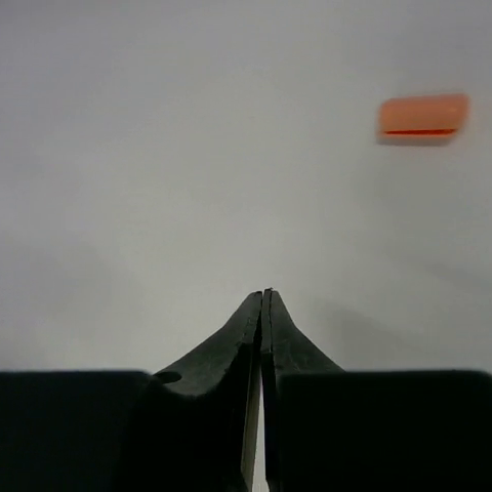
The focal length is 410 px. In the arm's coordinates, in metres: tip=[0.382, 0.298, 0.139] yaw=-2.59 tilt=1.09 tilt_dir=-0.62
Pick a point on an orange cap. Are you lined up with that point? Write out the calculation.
Orange cap: at (422, 117)
Where the gripper would land if lowered straight down: (379, 293)
Error right in the image ≈ 0.036 m
Error up in the image ≈ 0.088 m
Image right, in the arm's axes = (cos(yaw), sin(yaw)) = (cos(-2.59), sin(-2.59)) = (-0.852, -0.524)
Image up, in the arm's axes = (-sin(yaw), cos(yaw)) = (0.524, -0.852)
Move = error right × image right + error up × image up = 0.036 × (-0.852, -0.524) + 0.088 × (0.524, -0.852) = (0.015, -0.094) m
Target = tip + move = (0.382, 0.298) + (0.015, -0.094) = (0.397, 0.204) m
Distance to move = √(0.015² + (-0.094)²) = 0.095 m
Lined up (within 0.02 m)? 0.095 ≥ 0.02, so no
